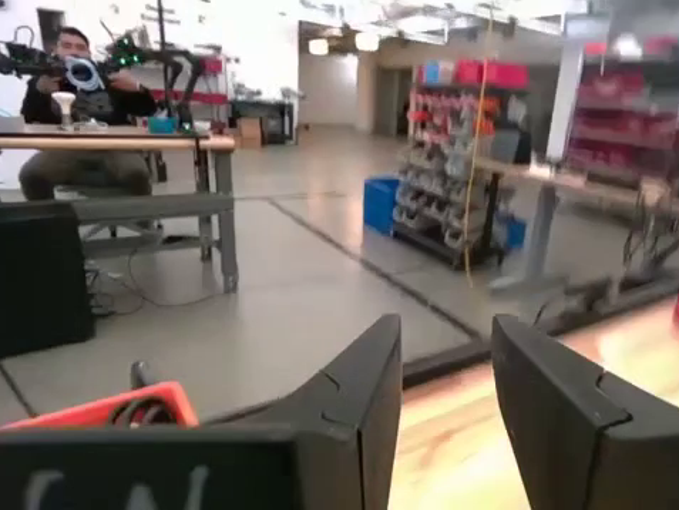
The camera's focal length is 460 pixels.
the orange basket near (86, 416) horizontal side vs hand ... left
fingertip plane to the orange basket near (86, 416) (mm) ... 118
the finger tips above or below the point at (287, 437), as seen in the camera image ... above
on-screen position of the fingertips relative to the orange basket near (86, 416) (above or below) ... above
